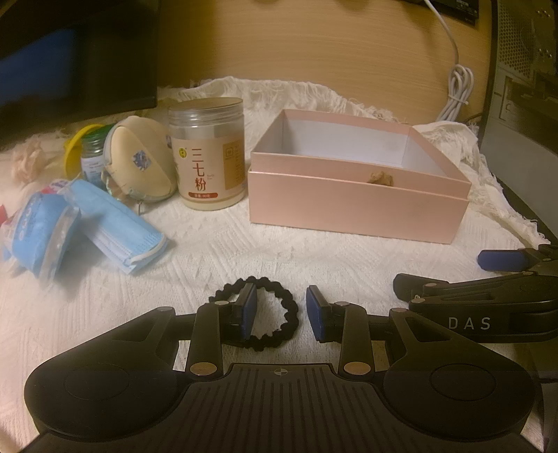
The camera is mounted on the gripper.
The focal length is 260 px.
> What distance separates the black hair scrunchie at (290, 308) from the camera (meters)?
The black hair scrunchie at (290, 308) sits about 0.158 m away.
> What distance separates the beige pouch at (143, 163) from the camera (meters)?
The beige pouch at (143, 163) sits about 0.227 m away.
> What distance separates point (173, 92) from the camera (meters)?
Point (173, 92) sits about 0.355 m away.
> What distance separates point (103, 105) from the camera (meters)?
Point (103, 105) sits about 0.314 m away.
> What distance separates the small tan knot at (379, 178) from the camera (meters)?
The small tan knot at (379, 178) sits about 0.196 m away.
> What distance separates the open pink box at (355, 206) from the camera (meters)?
The open pink box at (355, 206) sits about 0.212 m away.
